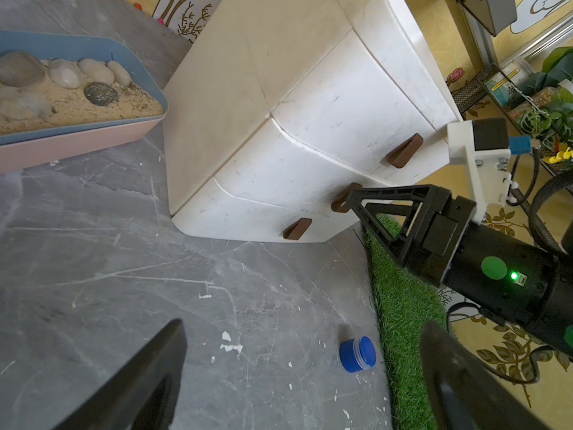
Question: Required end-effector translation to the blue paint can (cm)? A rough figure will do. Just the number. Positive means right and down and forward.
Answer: 7, 24, 15

